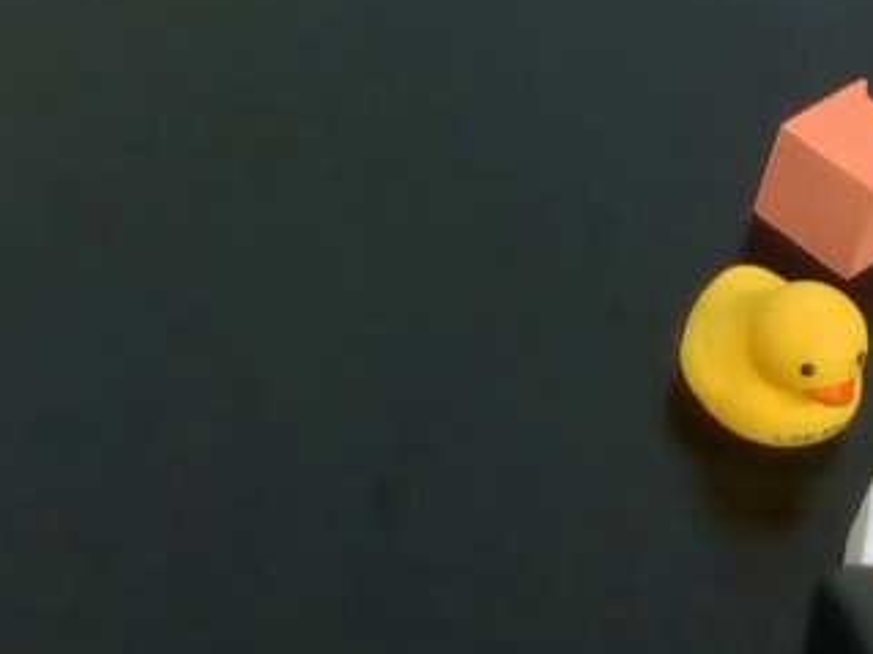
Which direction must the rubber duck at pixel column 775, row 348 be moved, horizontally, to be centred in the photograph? left
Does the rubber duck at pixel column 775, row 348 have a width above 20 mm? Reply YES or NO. YES
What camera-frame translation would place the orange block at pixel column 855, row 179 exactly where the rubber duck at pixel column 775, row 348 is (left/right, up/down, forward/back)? left: 37 mm, down: 49 mm, back: 45 mm
